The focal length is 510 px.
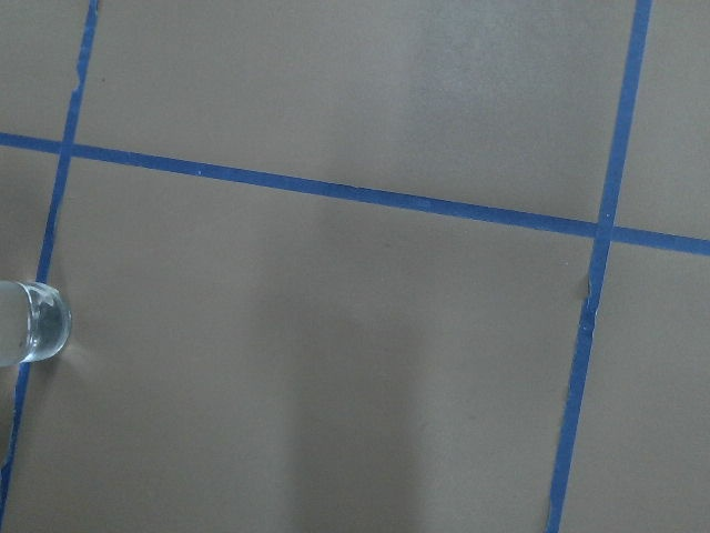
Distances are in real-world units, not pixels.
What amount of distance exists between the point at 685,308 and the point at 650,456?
99mm

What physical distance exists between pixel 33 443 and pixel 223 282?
197 mm

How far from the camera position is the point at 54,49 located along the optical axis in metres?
0.404

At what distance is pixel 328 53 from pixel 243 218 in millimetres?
134

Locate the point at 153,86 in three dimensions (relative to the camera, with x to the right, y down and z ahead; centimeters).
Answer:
(-15.4, -13.6, 39.1)

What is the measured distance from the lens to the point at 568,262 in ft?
1.122

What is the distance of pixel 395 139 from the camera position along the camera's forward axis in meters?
0.362

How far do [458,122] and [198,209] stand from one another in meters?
0.199

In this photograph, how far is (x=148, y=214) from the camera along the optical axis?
15.27 inches

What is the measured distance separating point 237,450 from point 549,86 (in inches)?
13.20

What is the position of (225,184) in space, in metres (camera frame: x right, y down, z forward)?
(-0.097, -0.059, 0.379)

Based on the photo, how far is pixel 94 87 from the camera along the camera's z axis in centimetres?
39.8

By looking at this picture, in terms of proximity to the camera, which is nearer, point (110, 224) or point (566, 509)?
point (566, 509)

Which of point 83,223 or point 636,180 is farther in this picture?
point 83,223

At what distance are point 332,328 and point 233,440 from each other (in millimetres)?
109

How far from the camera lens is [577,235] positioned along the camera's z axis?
34.2 centimetres

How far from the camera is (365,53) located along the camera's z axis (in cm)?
36.7

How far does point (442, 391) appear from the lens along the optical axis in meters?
0.351

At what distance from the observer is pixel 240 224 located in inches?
14.83

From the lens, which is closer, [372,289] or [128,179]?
[372,289]

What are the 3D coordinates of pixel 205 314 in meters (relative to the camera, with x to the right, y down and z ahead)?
(-0.111, 0.037, 0.378)
